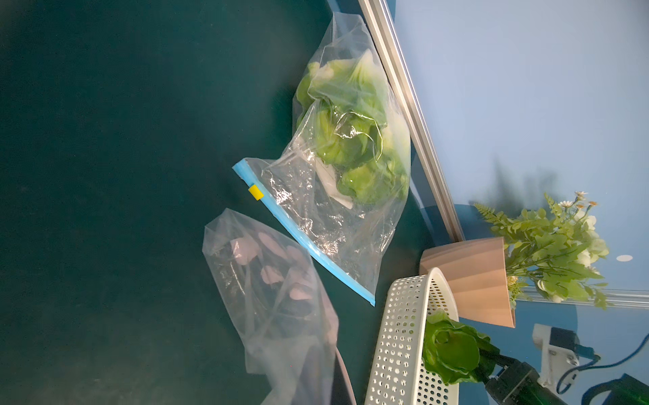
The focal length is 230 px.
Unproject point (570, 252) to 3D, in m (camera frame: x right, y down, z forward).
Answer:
(0.468, 0.054, 0.422)

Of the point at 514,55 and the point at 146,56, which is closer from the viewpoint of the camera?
the point at 146,56

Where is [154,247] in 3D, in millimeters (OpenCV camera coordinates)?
(-126, 19, 173)

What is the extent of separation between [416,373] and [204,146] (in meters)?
0.364

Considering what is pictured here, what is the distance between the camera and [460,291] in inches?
19.46

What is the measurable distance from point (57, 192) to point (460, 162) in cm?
61.9

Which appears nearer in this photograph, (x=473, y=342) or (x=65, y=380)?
(x=65, y=380)

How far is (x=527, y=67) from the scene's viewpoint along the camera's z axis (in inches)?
14.35

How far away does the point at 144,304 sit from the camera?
0.543ft

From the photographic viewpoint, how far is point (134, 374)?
0.157 metres

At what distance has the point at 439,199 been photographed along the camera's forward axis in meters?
0.557

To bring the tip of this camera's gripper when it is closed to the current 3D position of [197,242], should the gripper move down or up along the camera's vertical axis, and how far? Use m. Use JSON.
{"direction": "up", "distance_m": 0.033}

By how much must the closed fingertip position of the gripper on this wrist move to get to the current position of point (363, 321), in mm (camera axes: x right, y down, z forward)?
(70, 102, 272)

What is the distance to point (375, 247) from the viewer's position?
0.322 meters

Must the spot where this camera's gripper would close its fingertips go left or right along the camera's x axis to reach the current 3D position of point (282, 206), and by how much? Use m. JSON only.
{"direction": "left", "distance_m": 0.037}

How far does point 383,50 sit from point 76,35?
374 mm

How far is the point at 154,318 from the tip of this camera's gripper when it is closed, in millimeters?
145

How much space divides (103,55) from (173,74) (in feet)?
0.143

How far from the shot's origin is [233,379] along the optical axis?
0.207 m

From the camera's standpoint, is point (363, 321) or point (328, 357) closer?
point (328, 357)

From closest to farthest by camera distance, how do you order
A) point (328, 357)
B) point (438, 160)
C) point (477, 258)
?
point (328, 357) < point (477, 258) < point (438, 160)

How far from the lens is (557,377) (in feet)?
1.024

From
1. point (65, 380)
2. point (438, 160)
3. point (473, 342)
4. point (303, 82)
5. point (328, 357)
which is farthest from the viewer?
point (438, 160)

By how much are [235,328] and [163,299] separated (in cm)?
6.8

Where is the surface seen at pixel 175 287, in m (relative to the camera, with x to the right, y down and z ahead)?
(-0.115, 0.050, 0.181)

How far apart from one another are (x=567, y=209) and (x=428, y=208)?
25.8 centimetres

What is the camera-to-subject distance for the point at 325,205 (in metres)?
0.264
